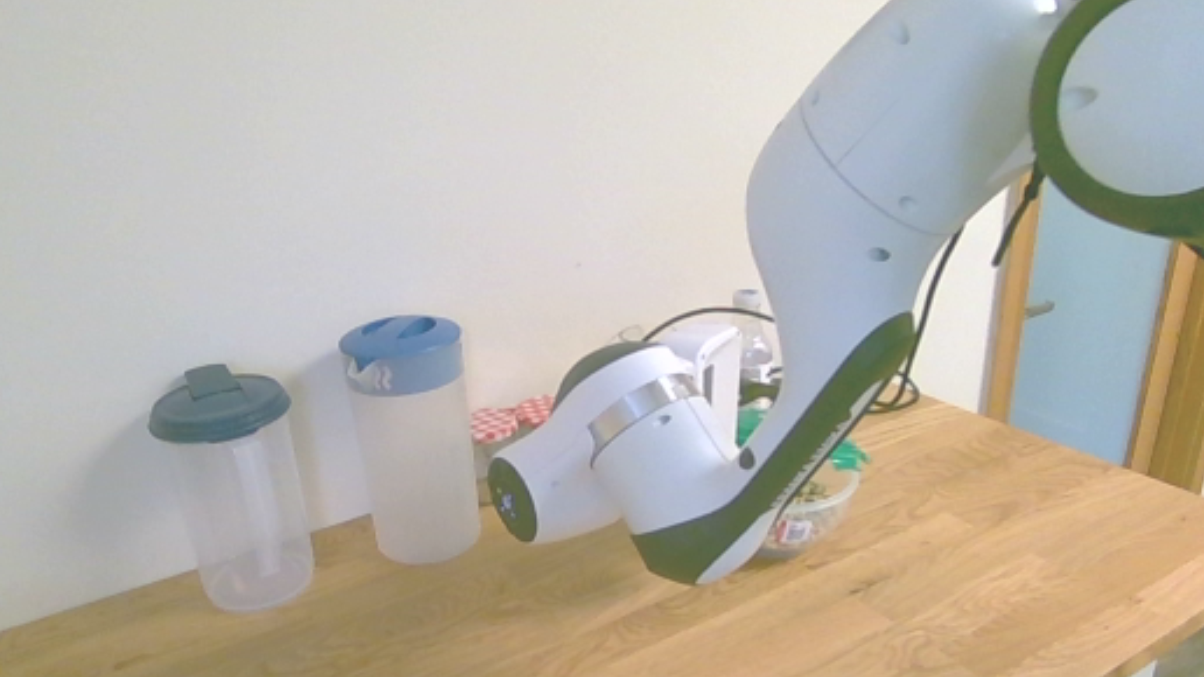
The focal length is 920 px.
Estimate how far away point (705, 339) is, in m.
0.76
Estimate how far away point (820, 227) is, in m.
0.47
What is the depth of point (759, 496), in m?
0.57
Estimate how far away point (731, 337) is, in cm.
79.1
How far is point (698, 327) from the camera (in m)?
0.78
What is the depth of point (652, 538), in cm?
62.3
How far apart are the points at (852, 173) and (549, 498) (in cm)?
31.4
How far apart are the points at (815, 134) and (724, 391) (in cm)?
36.6
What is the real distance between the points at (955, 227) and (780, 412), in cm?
13.8
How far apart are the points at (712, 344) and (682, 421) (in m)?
0.17
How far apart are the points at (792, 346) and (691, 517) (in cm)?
14.4
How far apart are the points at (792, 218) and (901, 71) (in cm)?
8.6
